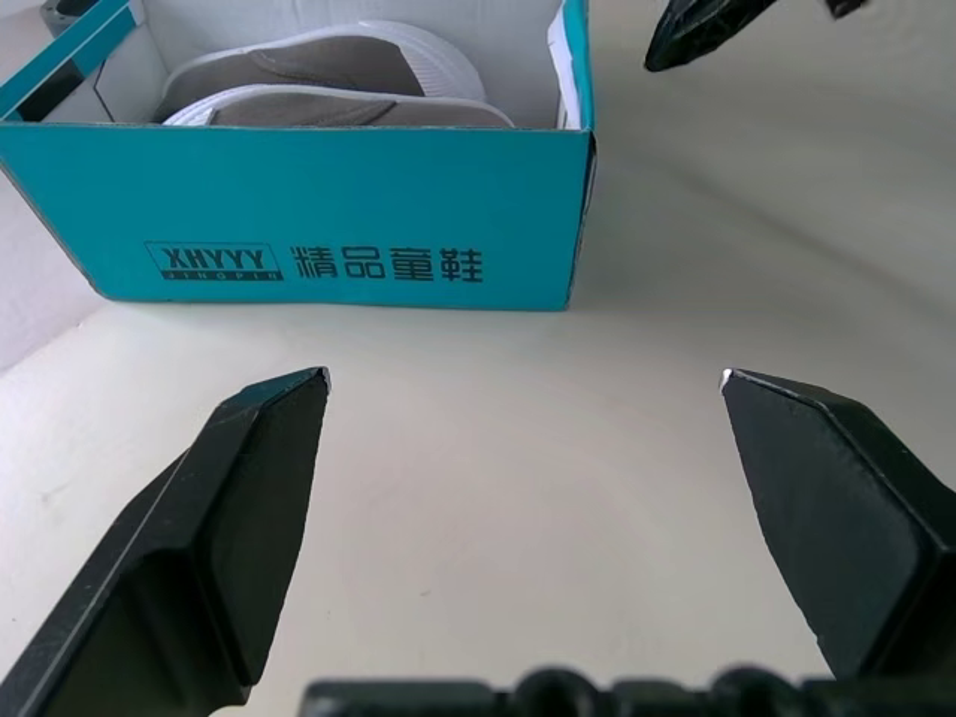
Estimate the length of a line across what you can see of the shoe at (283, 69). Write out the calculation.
True size ≈ 15.4 cm
Edges: (169, 77), (466, 58)
Size in the image = √((466 − 169)² + (77 − 58)²) = 298 px
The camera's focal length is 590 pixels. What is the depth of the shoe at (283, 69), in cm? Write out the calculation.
Depth = focal length × true size / size in the image = 590 × 15.4 / 298 = 30.5 cm
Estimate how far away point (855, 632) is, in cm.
6.8
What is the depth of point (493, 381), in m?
0.235
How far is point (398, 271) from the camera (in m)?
0.240
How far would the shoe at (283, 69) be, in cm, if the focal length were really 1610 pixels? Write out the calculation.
Depth = focal length × true size / size in the image = 1610 × 15.4 / 298 = 83.2 cm
